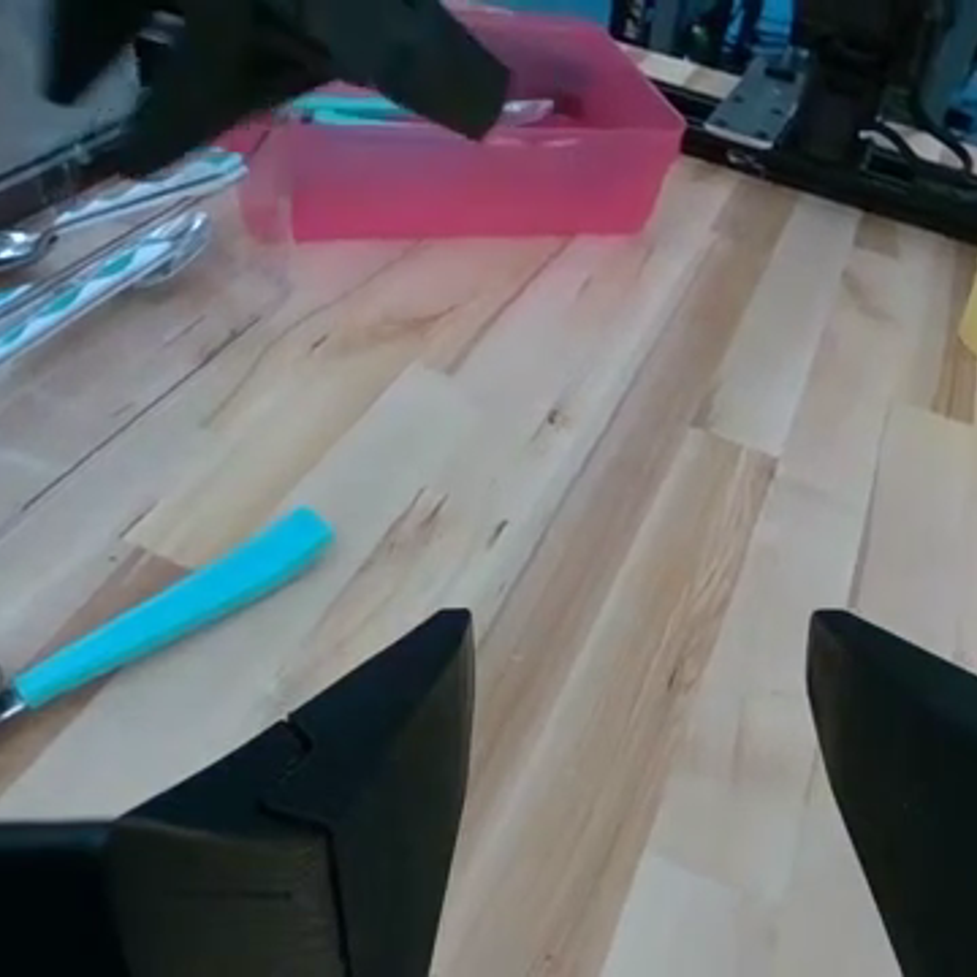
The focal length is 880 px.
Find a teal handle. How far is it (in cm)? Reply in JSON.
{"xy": [272, 557], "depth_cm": 31.0}
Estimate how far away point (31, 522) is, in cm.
31.8
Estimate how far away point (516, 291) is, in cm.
47.2
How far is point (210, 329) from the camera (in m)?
0.412
